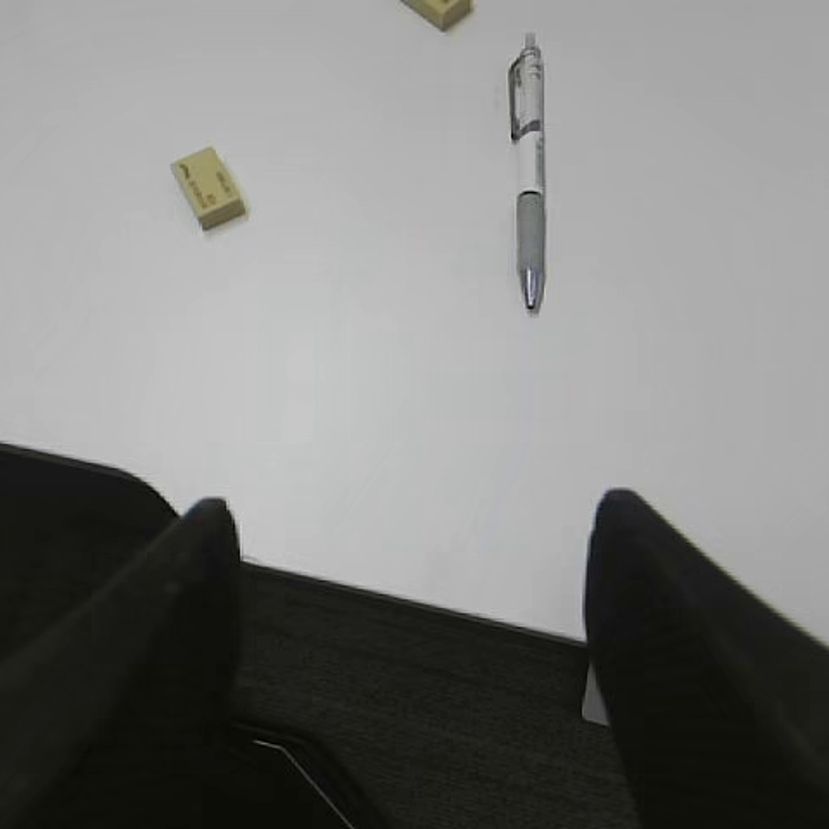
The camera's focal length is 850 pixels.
Relative to the end effector, the pen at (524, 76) falls on the right.
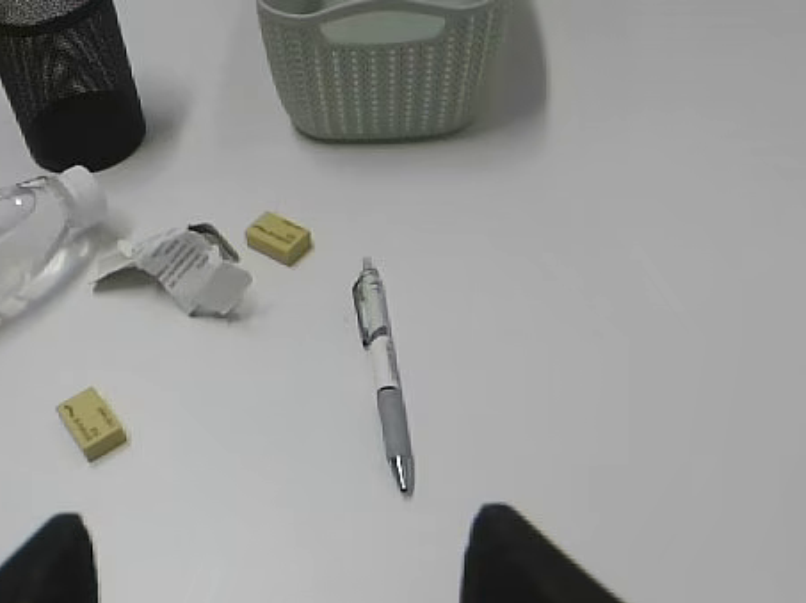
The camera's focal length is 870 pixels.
Relative to the end effector, the small yellow eraser at (91, 418) falls on the left.
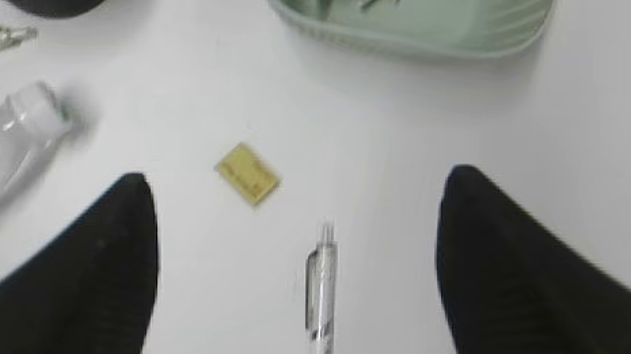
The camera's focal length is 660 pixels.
Relative to the end effector, the pen at (322, 262) falls on the right.
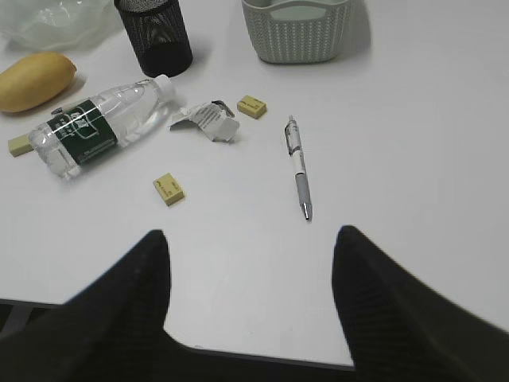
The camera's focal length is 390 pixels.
Relative to the end effector, the pen at (292, 134) falls on the right.
